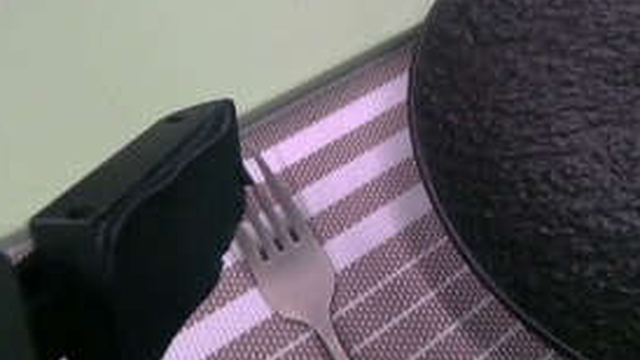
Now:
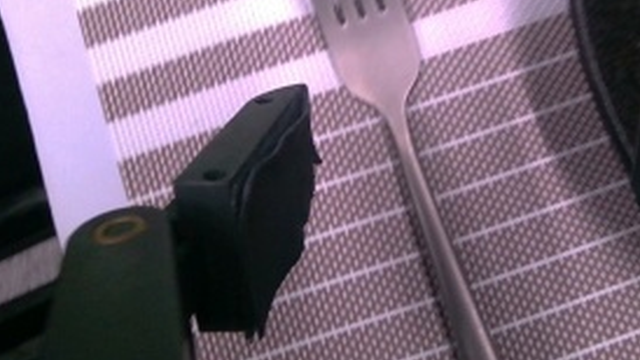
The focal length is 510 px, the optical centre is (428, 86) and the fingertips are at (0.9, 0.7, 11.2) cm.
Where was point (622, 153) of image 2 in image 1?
[501, 301]
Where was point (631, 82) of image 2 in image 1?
[487, 243]
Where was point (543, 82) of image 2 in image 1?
[433, 264]
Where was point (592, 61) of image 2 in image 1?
[456, 235]
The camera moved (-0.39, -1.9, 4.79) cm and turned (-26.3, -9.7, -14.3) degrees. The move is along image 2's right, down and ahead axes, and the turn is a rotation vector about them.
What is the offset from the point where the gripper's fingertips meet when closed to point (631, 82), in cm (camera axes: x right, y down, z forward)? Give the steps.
In image 1: (487, 243)
Lens distortion: small
With the camera's turn undone = (487, 243) rotated by (26.3, 9.7, 14.3) degrees = (562, 27)
Parallax in x = 562 - 631 = -69 px
Pixels from centre = 562 - 428 = 134 px
Depth = (focal length · move right - pixels from centre · move ahead) / parallax = (510 · (-0.39) - 134 · 4.79) / (-69) = (-198.9 - 641.86) / (-69) = -840.76 / (-69) = 12.2 cm
Right of the camera = (x - centre x) · depth / focal length = (631 - 428) · 12.2 / 510 = 4.9 cm
Down from the camera = (y - centre y) · depth / focal length = (82 - 86) · 12.2 / 510 = -0.1 cm
From the fingertips = (right, down, depth) - fingertips = (4.9, -0.1, 12.2) - (0.9, 0.7, 11.2) = (4.0, -0.8, 1.0) cm
Between the fingers? maybe
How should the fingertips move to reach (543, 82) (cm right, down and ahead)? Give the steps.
In image 1: (433, 264)
Lens distortion: small
With the camera's turn undone = (433, 264) rotated by (26.3, 9.7, 14.3) degrees = (505, 32)
Parallax in y = 32 - 82 = -50 px
Pixels from centre = 32 - 86 = -54 px
Depth = (focal length · move down - pixels from centre · move ahead) / parallax = (510 · (-1.9) - (-54) · 4.79) / (-50) = (-969 - (-258.66)) / (-50) = -710.34 / (-50) = 14.2 cm
Right of the camera = (x - centre x) · depth / focal length = (543 - 428) · 14.2 / 510 = 3.2 cm
Down from the camera = (y - centre y) · depth / focal length = (82 - 86) · 14.2 / 510 = -0.1 cm
From the fingertips = (right, down, depth) - fingertips = (3.2, -0.1, 14.2) - (0.9, 0.7, 11.2) = (2.3, -0.8, 3.0) cm
Between the fingers? no
